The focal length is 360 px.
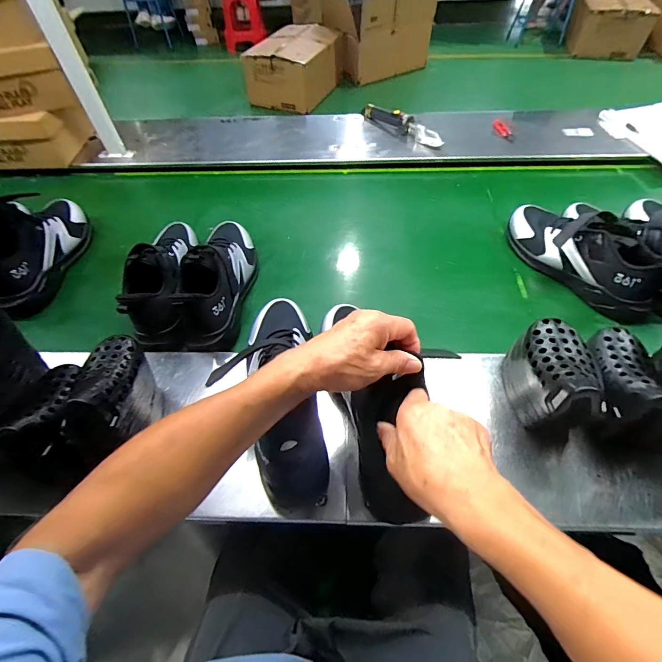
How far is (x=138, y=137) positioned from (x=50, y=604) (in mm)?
1086

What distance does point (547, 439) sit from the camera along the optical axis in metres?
0.460

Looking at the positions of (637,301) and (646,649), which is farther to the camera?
(637,301)

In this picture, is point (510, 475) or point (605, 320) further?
point (605, 320)

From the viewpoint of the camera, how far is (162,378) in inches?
21.33

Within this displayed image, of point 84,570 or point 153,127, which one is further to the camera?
point 153,127

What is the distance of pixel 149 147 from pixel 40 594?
3.577ft

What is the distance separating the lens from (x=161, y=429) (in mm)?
285

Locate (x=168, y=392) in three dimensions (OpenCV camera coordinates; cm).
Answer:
(-24.6, 9.4, 53.9)

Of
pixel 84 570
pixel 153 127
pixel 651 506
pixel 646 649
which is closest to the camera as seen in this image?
pixel 646 649

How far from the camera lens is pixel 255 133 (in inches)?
39.98

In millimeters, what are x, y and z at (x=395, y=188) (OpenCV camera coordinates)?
(160, -356, 886)

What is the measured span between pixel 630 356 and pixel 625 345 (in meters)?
0.014

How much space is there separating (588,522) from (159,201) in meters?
1.147

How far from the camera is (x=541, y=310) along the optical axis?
2.084ft

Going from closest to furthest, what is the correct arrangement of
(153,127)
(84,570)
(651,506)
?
(84,570), (651,506), (153,127)

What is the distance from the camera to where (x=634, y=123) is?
91.9cm

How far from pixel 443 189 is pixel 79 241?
32.28 inches

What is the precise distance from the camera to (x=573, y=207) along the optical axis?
2.347 ft

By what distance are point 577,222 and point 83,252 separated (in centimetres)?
95.3

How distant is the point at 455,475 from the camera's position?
10.54 inches

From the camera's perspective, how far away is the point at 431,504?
10.62 inches

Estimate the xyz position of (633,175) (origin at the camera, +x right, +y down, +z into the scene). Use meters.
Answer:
(0.711, -0.366, 0.839)
